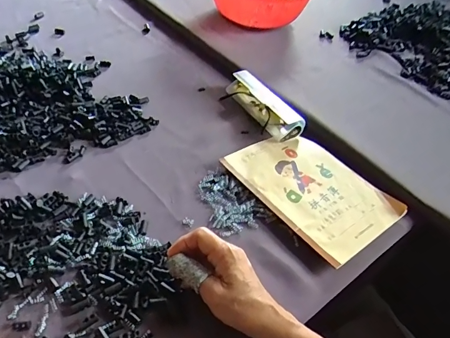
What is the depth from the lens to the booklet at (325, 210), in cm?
49.2
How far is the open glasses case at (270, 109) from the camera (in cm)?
58.2
